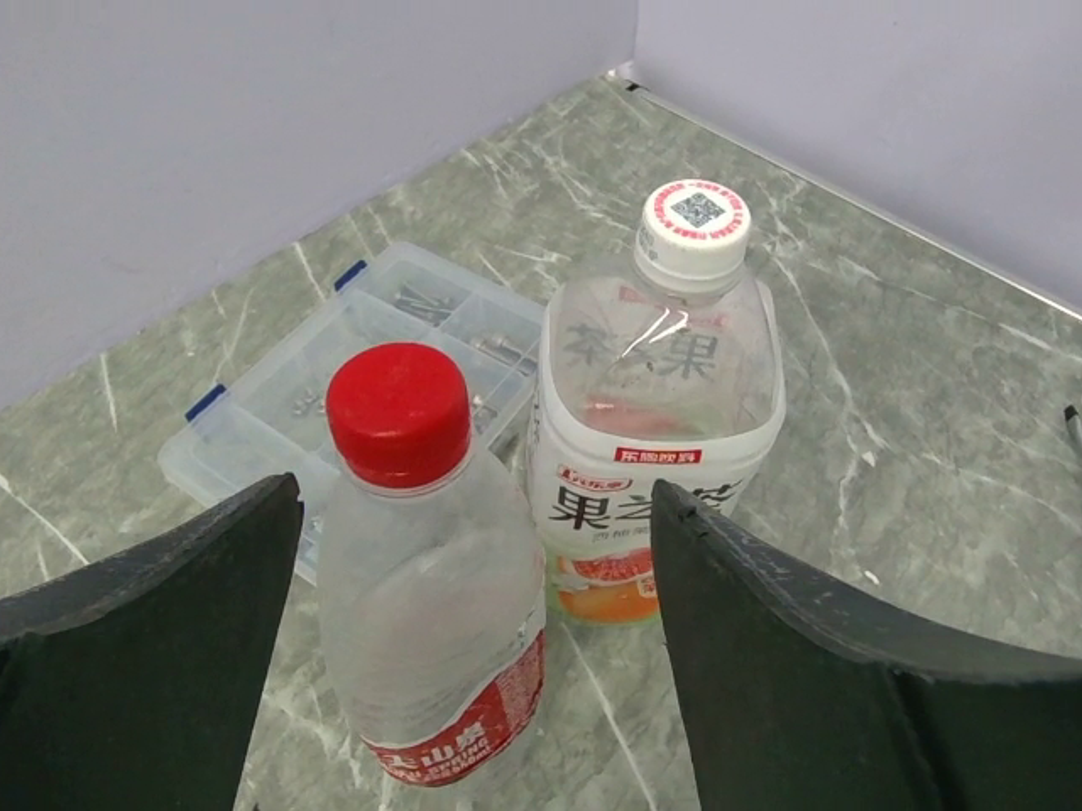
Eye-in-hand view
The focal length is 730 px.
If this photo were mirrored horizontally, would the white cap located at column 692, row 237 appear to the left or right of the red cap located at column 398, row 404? left
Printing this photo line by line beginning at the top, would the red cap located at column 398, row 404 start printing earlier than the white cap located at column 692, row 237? no
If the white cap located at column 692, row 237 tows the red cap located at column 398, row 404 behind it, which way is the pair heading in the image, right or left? right
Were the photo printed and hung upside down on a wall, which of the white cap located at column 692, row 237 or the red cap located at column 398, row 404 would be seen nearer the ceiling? the red cap
